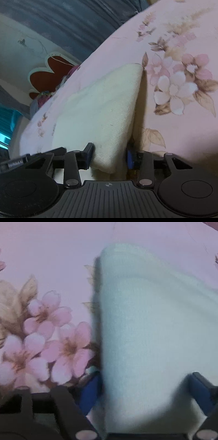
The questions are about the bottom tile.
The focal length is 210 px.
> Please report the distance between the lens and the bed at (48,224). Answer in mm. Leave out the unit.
206
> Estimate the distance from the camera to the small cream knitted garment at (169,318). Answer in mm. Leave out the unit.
146
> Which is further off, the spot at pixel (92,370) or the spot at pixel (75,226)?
spot at pixel (75,226)
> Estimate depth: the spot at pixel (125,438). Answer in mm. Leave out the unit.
61
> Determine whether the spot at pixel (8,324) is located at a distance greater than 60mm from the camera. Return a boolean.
True
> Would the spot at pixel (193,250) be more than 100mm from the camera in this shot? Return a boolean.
True
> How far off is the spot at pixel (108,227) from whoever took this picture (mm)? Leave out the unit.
243
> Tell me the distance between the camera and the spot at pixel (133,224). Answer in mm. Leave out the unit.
270
